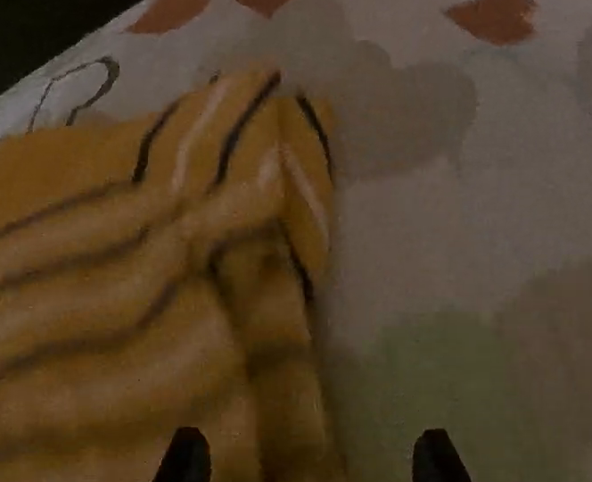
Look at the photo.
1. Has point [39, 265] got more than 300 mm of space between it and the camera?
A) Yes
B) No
B) No
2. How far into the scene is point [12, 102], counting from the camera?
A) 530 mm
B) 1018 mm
A) 530 mm
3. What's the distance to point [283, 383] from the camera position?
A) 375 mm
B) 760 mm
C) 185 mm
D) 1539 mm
C) 185 mm
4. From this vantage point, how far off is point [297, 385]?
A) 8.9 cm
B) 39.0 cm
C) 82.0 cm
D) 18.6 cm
D) 18.6 cm
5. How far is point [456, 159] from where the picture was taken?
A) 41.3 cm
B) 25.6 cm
B) 25.6 cm
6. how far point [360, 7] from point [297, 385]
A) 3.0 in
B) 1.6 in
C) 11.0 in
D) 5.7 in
C) 11.0 in
